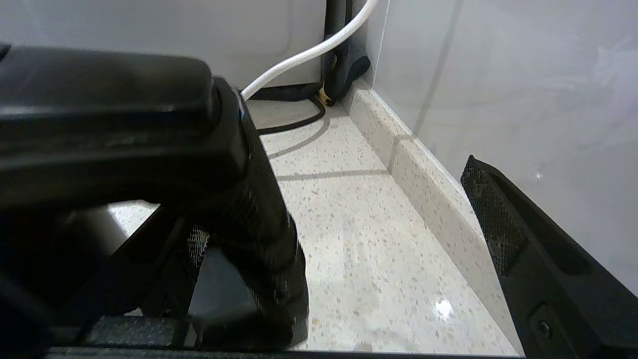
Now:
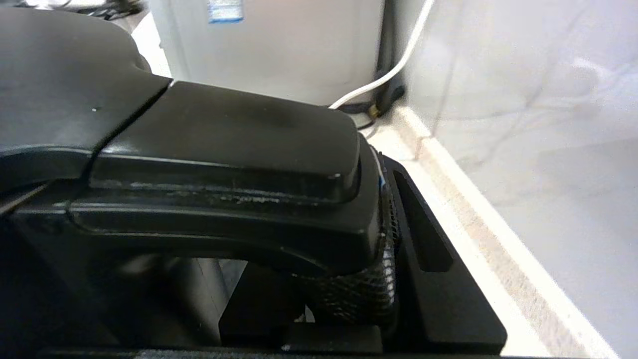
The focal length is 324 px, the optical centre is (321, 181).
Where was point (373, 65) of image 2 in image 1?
[320, 24]
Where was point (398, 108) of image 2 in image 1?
[359, 92]
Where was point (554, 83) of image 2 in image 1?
out of view
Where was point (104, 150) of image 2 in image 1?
out of view
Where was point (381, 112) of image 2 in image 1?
[334, 97]
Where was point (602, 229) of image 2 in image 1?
out of view
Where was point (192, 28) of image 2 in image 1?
out of view
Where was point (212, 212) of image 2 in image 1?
on the gripper
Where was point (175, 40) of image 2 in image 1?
out of view
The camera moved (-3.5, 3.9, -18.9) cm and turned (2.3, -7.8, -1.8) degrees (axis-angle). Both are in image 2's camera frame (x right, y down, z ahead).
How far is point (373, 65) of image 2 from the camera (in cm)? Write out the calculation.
In image 1: (320, 24)
Lens distortion: small
Without the rotation = (320, 24) rotated by (-2.3, 7.8, 1.8) degrees = (369, 39)
Disparity in y = 39 − 65 = -26 px
Pixels from centre = 39 − 181 = -142 px
Depth = (focal length × move down − pixels from centre × move ahead) / disparity = (324 × 3.9 − (-142) × (-18.9)) / (-26) = (1263.6 − 2683.8) / (-26) = -1420.2 / (-26) = 54.6 cm
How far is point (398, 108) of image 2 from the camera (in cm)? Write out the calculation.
In image 1: (359, 92)
Lens distortion: small
Without the rotation = (359, 92) rotated by (-2.3, 7.8, 1.8) degrees = (407, 106)
Disparity in x = 407 − 398 = 9 px, too small to triangulate
Depth by eye ≈ 55.6 cm
